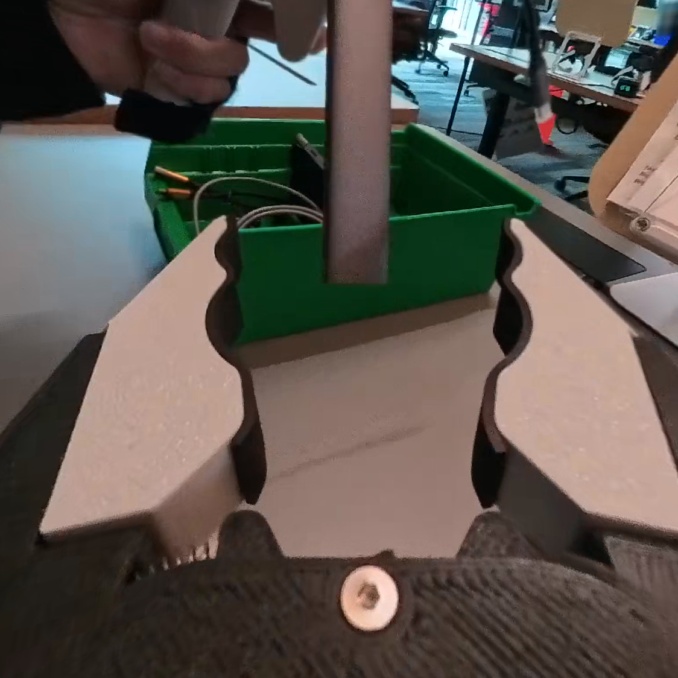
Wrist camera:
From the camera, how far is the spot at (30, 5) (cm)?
Maybe 19.7 cm.
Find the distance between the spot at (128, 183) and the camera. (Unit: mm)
Roughly 530 mm from the viewpoint.
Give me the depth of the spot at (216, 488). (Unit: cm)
Approximately 7.4 cm.
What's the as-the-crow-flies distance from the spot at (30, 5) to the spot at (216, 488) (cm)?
My estimate is 23.6 cm.
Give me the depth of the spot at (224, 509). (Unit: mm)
78 mm.
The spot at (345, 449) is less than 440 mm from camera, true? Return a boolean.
True
